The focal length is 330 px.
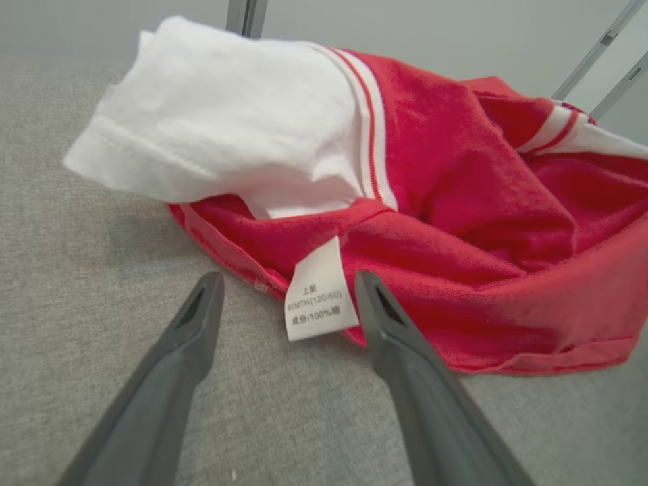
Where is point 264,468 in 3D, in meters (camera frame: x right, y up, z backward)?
(-0.019, -0.075, -0.104)

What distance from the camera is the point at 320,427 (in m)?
0.120

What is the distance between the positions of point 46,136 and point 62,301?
10.3 centimetres

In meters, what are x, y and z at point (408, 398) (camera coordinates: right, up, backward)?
(0.017, -0.032, -0.067)

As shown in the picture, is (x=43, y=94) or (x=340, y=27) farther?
(x=340, y=27)

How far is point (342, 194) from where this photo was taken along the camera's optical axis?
0.132m

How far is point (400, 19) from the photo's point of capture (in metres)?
0.694

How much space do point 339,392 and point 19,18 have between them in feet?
1.980

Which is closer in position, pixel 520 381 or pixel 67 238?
pixel 67 238

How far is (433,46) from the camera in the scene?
0.776 m

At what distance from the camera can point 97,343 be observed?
105 millimetres

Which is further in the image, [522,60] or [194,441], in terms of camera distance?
[522,60]

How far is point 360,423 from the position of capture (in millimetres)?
127

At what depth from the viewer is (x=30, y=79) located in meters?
0.184

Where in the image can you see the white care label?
(319, 291)

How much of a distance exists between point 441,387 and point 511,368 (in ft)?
0.425

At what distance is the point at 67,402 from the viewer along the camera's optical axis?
0.302 ft

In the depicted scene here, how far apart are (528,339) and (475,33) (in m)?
0.868
